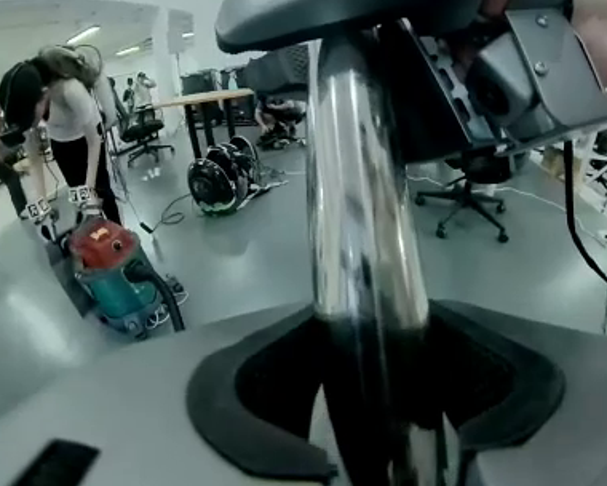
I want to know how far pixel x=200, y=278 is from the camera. 4.4 feet
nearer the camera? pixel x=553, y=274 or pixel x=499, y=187 Pixel x=553, y=274
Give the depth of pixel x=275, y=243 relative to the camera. 4.9 feet
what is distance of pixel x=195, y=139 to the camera 8.1 feet
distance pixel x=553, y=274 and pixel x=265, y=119 12.1 feet
